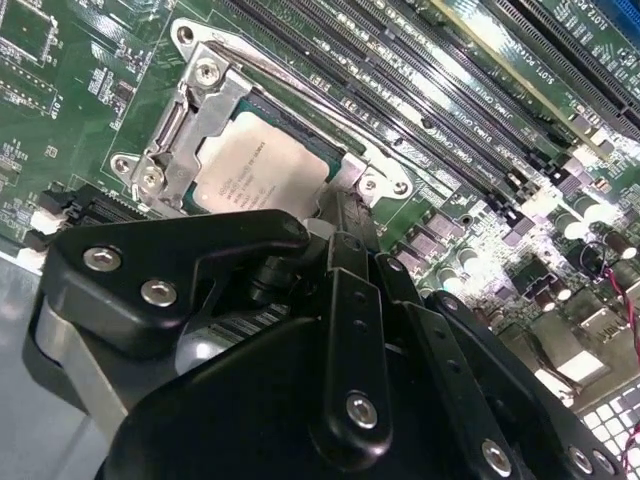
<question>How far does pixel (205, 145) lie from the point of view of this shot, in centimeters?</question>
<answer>14.5</answer>
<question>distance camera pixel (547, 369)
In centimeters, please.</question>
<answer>17.0</answer>
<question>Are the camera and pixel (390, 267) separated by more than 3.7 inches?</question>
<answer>yes</answer>
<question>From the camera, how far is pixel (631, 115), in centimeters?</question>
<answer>13.4</answer>
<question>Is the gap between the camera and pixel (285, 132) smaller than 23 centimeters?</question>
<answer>yes</answer>
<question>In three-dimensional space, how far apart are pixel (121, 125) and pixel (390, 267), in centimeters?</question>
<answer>11.3</answer>
